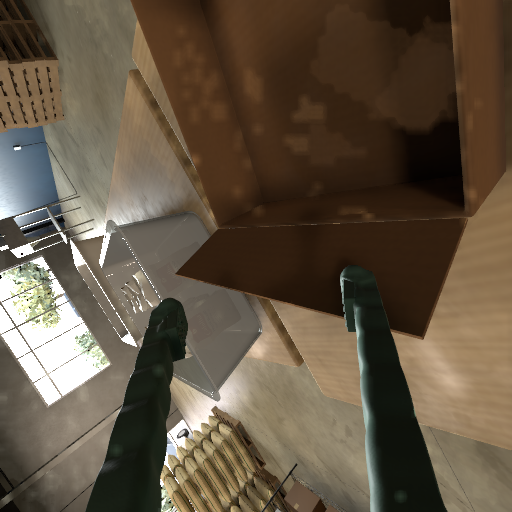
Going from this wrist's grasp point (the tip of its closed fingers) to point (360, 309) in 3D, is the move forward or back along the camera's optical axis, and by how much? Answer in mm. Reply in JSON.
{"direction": "back", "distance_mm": 53}

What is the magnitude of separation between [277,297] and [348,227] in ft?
0.277

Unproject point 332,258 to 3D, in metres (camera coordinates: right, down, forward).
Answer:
(0.059, 0.002, 0.210)

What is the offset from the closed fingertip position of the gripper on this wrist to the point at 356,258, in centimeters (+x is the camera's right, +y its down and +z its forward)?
(6.8, -2.5, 2.4)

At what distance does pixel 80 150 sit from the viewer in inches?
177.23

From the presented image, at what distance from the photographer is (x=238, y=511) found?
16.013ft

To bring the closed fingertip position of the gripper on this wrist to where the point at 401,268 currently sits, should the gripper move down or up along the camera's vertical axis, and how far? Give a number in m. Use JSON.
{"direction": "up", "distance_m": 0.020}

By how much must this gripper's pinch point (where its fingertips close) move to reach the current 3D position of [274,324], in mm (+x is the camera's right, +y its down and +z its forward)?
(38, 129, 448)

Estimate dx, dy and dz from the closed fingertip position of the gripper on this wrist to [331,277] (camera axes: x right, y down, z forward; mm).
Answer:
(50, -12, 24)

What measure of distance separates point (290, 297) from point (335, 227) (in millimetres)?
79

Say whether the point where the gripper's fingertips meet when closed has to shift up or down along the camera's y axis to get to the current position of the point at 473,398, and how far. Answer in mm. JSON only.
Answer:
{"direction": "down", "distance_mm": 151}

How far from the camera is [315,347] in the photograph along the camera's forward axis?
53.9 centimetres

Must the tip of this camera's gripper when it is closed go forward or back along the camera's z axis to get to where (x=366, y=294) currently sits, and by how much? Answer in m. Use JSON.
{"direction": "back", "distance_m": 0.041}

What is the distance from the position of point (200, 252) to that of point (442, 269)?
0.277 m

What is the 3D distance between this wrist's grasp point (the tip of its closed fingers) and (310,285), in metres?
0.047

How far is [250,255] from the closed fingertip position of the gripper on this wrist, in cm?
11.6

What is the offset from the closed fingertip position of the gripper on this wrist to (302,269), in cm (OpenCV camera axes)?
(3.4, -1.6, 4.8)

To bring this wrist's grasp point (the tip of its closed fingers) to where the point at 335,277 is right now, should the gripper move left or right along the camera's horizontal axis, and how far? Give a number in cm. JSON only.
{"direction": "right", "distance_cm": 5.3}

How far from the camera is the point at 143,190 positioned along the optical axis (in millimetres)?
813

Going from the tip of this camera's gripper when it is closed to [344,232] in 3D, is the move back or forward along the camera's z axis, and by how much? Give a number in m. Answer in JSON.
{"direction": "forward", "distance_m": 0.055}
